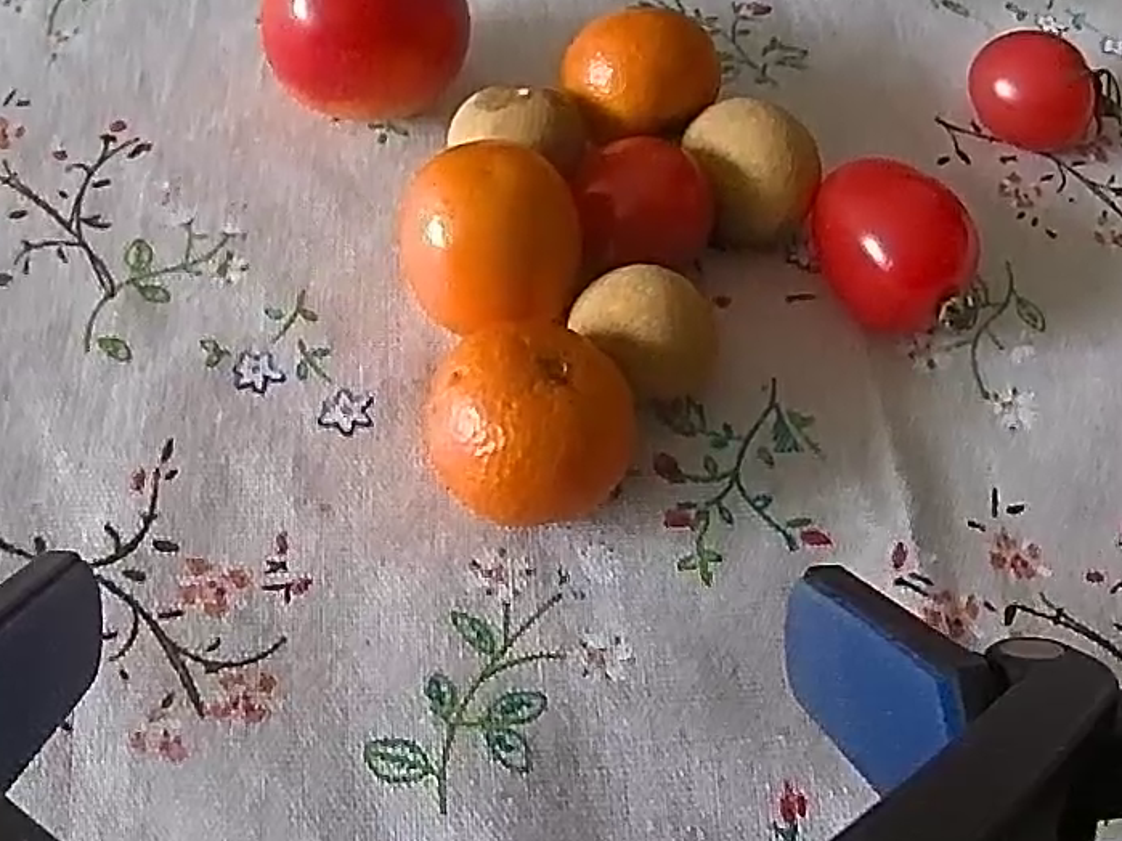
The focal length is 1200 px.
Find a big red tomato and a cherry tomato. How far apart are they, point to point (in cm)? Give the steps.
Big red tomato: pixel (368, 13), depth: about 22.8 cm
Cherry tomato: pixel (894, 238), depth: about 20.6 cm
Difference in the image plane: about 10.6 cm
Depth difference = 22.8 - 20.6 = 2.2 cm
Straight-line distance = sqrt(difference in the image plane^2 + depth difference^2) = sqrt(10.6^2 + 2.2^2) = 10.8 cm
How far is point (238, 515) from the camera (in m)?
0.198
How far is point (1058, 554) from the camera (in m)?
0.191
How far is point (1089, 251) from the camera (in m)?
0.233
